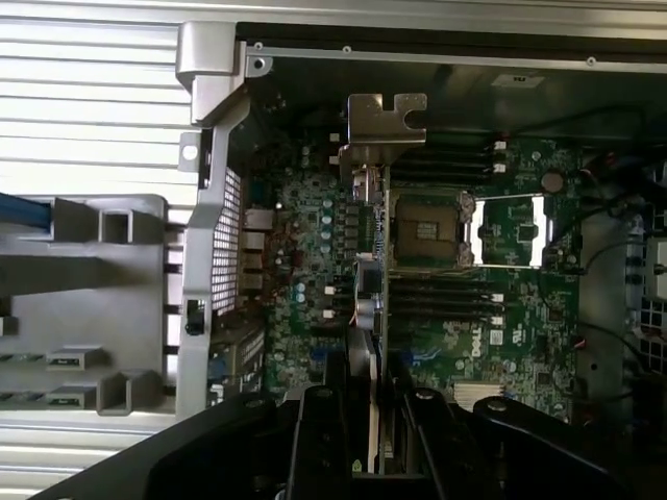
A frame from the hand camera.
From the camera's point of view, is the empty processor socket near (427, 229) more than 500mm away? no
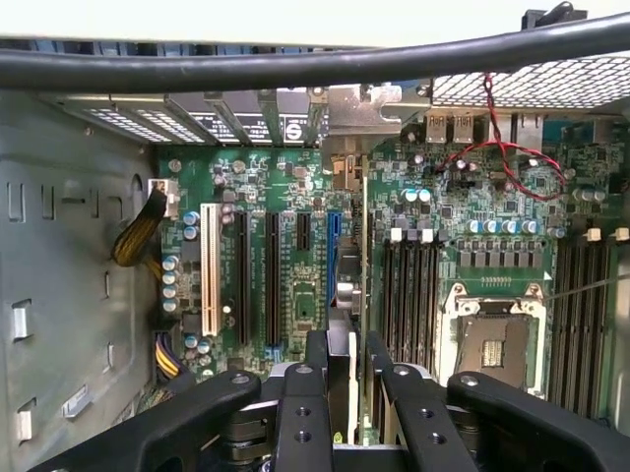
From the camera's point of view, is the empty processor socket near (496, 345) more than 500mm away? no
